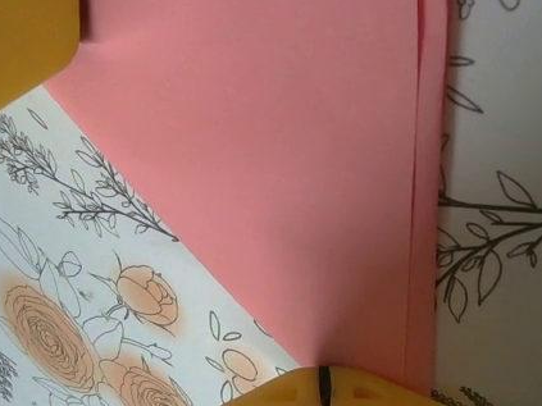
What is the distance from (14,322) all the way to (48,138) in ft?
0.262

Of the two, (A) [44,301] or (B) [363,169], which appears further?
(A) [44,301]

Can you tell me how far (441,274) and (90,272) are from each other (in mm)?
86

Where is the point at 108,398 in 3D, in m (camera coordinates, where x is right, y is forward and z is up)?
(-0.047, 0.150, -0.057)

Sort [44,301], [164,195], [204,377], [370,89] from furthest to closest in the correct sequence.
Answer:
1. [44,301]
2. [204,377]
3. [164,195]
4. [370,89]

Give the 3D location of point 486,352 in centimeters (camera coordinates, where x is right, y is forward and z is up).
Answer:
(3.2, 7.2, -2.2)

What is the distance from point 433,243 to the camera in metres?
0.069

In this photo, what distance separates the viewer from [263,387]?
0.082 metres

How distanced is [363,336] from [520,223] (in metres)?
0.034

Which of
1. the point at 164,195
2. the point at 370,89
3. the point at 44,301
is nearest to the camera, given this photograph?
the point at 370,89

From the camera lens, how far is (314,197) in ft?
0.249

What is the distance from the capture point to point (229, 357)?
0.108 m

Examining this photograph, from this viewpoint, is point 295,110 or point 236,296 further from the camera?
point 236,296

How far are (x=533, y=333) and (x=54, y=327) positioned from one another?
12.9 centimetres

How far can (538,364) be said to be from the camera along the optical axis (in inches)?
2.67

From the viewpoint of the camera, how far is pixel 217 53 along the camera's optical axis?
7.5 cm

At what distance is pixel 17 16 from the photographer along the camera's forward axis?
0.236ft

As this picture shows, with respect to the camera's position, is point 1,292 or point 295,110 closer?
point 295,110

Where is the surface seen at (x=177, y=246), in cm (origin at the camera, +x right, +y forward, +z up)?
(-1.8, 10.1, -0.9)

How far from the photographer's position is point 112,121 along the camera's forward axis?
3.69 inches

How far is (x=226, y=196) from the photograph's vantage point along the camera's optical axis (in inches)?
3.40

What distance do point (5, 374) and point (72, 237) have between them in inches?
3.86

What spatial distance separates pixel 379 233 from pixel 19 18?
5.9 centimetres
